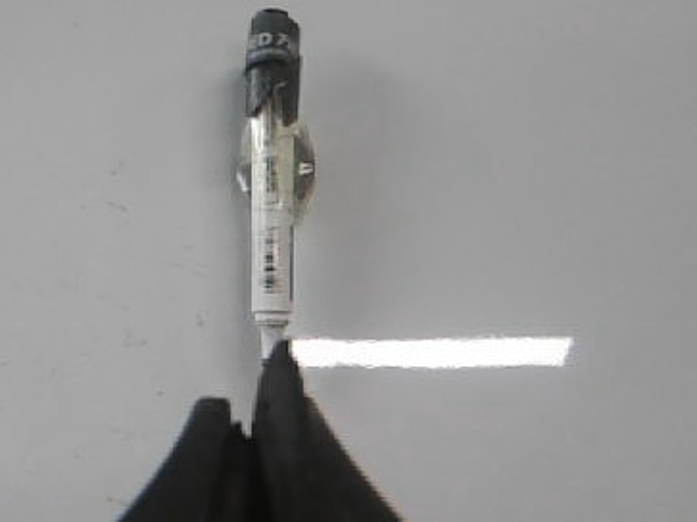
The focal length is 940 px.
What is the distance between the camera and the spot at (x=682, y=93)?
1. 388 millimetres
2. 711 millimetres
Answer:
1
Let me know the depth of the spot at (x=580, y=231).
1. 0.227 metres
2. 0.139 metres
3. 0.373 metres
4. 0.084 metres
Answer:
3
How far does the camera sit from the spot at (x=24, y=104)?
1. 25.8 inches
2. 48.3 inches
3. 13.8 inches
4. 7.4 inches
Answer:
3
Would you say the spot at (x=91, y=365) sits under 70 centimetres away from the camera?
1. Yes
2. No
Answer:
1
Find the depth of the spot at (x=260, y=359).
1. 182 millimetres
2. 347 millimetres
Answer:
2
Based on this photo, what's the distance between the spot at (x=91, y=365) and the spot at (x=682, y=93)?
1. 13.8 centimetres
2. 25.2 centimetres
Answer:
2
